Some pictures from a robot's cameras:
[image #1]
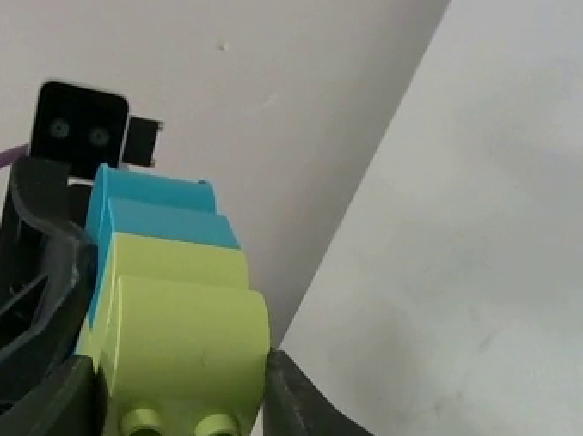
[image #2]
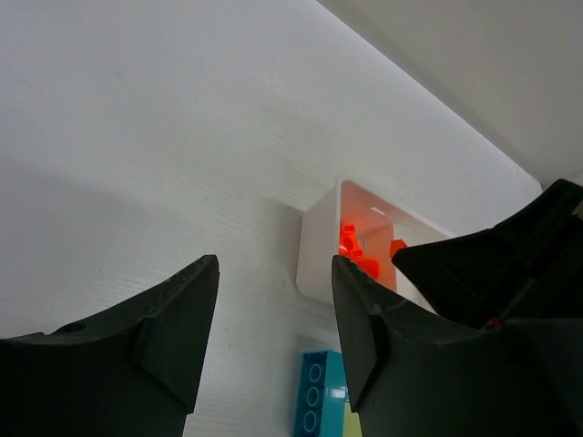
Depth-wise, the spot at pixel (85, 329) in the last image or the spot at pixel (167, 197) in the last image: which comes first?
Between the spot at pixel (85, 329) in the last image and the spot at pixel (167, 197) in the last image, the one closer to the camera is the spot at pixel (85, 329) in the last image.

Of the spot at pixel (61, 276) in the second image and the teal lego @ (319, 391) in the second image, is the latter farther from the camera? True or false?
true

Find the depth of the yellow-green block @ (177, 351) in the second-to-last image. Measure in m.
The z-distance from the camera to the yellow-green block @ (177, 351) in the second-to-last image is 0.129 metres.

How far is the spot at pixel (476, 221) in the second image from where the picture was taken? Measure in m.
Relative to the camera, the spot at pixel (476, 221) in the second image sits at a depth of 0.546 metres.

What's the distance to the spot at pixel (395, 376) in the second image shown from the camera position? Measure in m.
The scene depth at the spot at pixel (395, 376) in the second image shown is 0.066 metres.

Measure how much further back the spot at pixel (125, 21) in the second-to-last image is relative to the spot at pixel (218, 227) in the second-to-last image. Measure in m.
Measured from the camera, the spot at pixel (125, 21) in the second-to-last image sits behind the spot at pixel (218, 227) in the second-to-last image by 0.476 metres.

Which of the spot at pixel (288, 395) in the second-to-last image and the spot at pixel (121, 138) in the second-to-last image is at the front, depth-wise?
Of the spot at pixel (121, 138) in the second-to-last image and the spot at pixel (288, 395) in the second-to-last image, the one nearer the lens is the spot at pixel (288, 395) in the second-to-last image.

